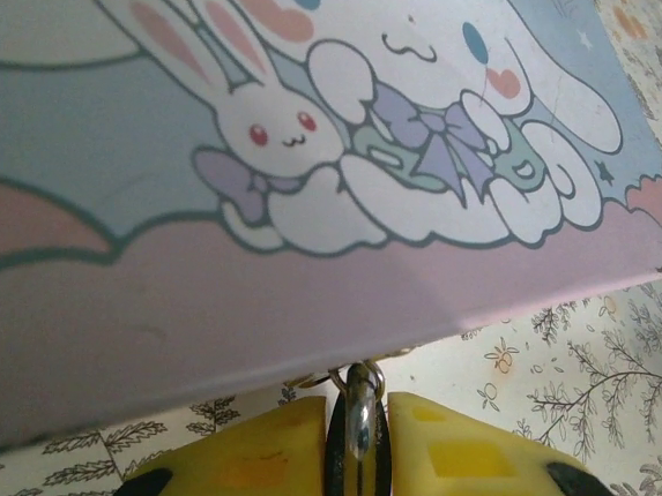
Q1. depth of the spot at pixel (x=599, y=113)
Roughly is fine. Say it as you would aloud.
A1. Nine centimetres.

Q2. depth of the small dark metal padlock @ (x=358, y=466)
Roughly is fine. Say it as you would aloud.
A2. Seven centimetres.

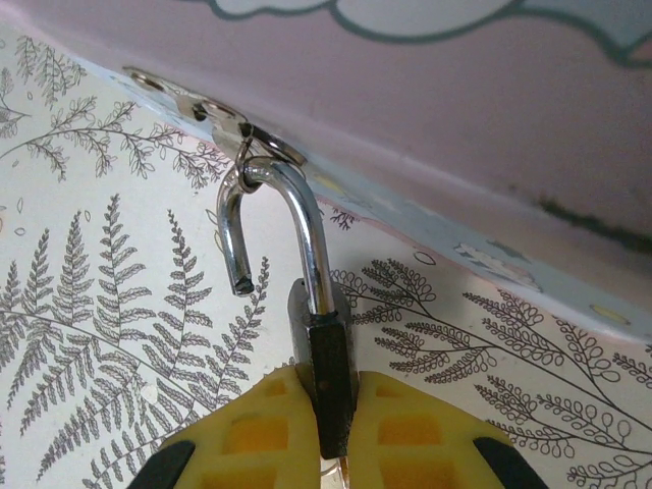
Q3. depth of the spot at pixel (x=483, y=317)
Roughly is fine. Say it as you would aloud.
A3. Ten centimetres.

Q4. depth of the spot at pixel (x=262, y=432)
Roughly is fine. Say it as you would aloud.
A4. Seven centimetres.

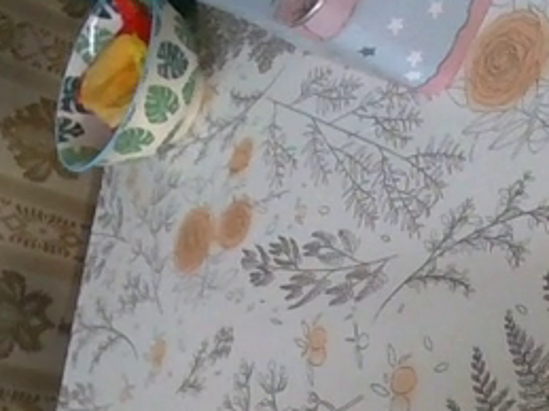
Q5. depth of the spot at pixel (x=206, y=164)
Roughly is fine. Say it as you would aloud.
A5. Forty-nine centimetres.

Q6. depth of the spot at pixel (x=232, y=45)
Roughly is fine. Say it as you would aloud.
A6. Fifty-one centimetres.

